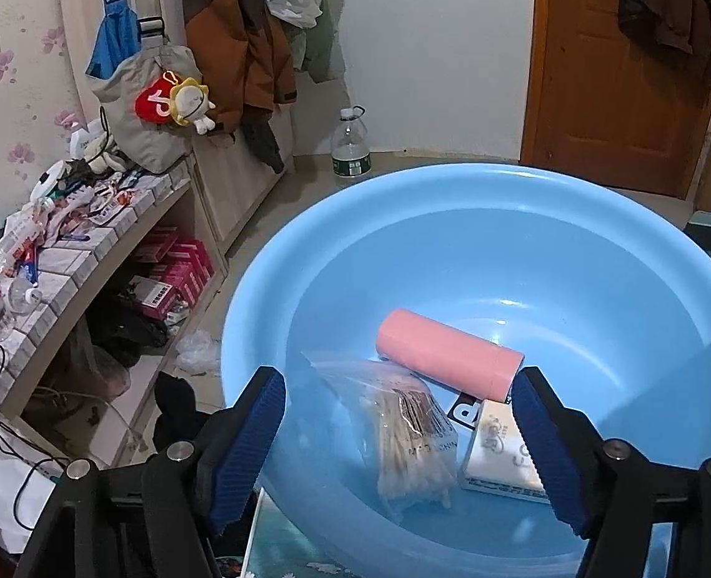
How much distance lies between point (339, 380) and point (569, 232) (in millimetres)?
174

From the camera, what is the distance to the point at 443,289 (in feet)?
0.841

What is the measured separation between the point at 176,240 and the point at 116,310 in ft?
1.007

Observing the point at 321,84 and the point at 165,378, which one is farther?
the point at 321,84

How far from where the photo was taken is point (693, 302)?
0.489ft

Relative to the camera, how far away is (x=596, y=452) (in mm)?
67

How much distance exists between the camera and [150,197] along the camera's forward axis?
790 mm

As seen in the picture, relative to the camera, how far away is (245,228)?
1382 millimetres

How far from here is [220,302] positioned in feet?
3.616

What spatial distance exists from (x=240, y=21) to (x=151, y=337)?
0.789 m

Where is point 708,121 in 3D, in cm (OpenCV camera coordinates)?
(152.1, -72.5, 101.4)

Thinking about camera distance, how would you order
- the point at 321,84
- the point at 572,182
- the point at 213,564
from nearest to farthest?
the point at 213,564
the point at 572,182
the point at 321,84

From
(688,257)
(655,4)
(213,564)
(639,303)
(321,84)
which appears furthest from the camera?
(321,84)

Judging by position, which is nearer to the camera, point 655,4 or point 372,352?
point 372,352

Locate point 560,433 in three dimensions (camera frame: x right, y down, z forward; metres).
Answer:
(0.046, 0.034, 0.075)

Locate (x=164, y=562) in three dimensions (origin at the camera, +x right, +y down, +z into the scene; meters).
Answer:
(-0.033, 0.045, 0.046)

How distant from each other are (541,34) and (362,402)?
147.7cm

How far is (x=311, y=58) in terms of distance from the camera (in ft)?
3.637

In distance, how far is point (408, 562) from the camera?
3.11 inches

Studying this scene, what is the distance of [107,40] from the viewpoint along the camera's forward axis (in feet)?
2.059

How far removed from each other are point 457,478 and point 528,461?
3.6 cm

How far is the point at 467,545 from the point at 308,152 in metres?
1.679

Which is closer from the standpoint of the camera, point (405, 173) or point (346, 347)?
point (346, 347)
